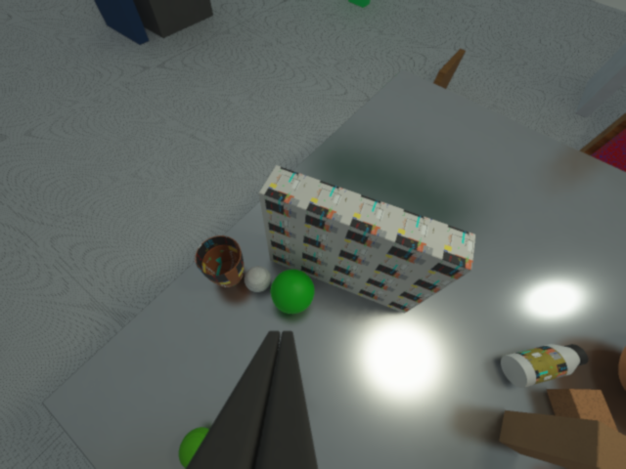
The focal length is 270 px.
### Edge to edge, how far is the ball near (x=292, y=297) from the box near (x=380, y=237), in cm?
1.2

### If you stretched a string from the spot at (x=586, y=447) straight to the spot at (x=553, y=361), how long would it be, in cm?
14.5

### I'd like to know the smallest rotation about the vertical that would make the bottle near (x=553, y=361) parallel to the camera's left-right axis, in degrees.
12

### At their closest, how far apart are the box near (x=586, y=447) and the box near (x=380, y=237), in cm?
18.8

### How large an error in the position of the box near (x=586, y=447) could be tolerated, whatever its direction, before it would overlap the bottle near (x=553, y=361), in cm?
3.5

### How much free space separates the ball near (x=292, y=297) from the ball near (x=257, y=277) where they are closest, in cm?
0.8

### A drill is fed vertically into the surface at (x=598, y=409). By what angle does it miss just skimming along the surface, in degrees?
90

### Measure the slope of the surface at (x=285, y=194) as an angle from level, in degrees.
0

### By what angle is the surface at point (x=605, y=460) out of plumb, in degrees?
90

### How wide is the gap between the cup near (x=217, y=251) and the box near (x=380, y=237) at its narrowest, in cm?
4.1

